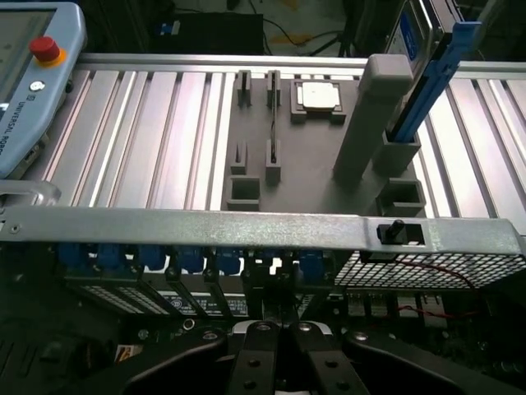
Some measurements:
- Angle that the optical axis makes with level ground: 60°
